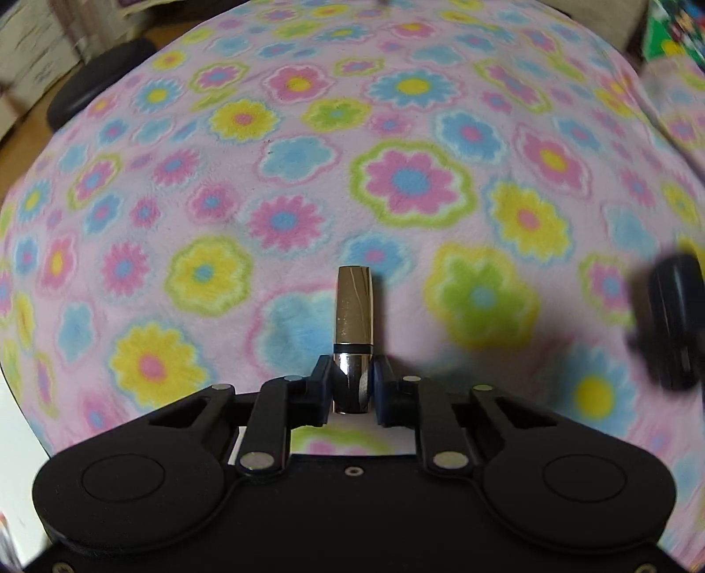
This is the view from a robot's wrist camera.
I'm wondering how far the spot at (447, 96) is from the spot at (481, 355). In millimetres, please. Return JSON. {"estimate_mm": 199}
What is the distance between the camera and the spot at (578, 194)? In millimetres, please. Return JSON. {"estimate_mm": 195}
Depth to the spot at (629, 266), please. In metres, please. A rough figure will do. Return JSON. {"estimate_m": 0.17}
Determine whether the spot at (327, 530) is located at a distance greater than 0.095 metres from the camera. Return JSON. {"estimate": false}
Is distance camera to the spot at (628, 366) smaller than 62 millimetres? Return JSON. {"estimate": false}
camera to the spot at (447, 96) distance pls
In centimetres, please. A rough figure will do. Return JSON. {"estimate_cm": 22}
